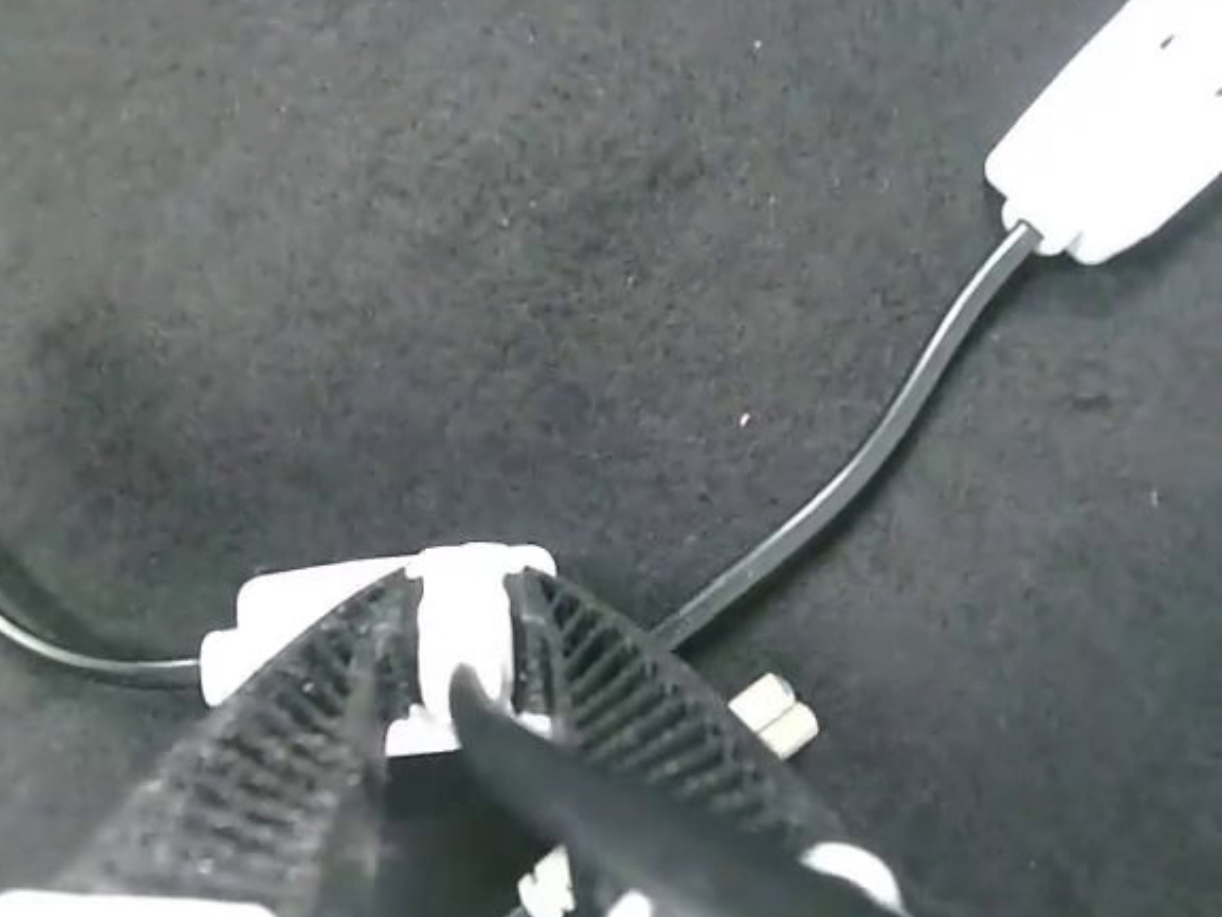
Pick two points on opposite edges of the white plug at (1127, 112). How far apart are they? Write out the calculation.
True size: about 3.0 cm
Opposite edges: (1072, 60), (1204, 186)
Size in pixels = sqrt((1204 - 1072)^2 + (186 - 60)^2) = 182 px
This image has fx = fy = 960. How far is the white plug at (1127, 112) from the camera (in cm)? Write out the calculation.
Depth = focal length * true size / size in pixels = 960 * 3.0 / 182 = 15.8 cm
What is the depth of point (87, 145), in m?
0.176
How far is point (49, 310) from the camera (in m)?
0.171
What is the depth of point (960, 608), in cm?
15.6
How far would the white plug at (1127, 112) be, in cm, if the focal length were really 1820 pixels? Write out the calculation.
Depth = focal length * true size / size in pixels = 1820 * 3.0 / 182 = 30.0 cm
